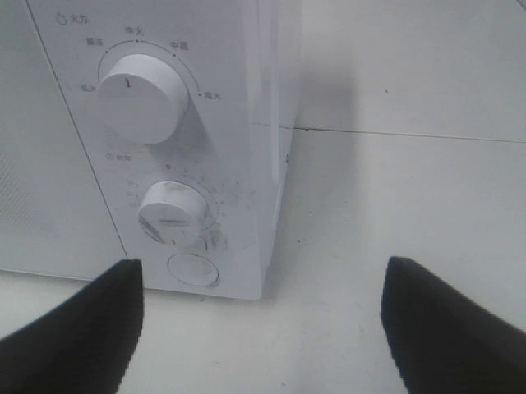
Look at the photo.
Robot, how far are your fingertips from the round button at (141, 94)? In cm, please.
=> 10.1 centimetres.
